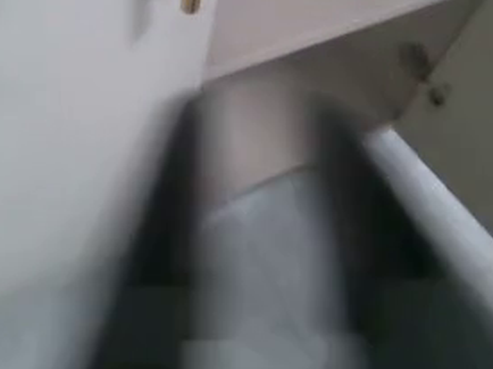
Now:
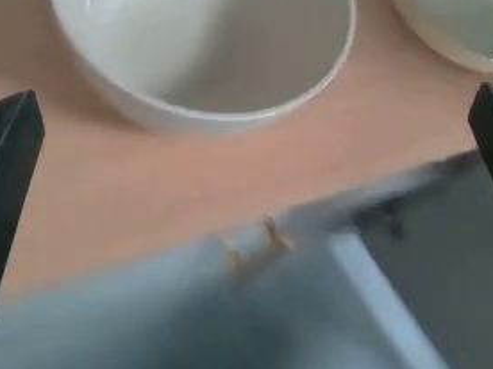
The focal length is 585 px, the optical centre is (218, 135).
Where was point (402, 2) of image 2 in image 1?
out of view
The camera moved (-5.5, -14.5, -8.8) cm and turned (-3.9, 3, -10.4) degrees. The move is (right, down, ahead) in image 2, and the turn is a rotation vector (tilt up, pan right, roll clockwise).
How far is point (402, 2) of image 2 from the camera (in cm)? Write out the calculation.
Match in image 1: out of view, so can't triangulate
Depth ~ 37.4 cm
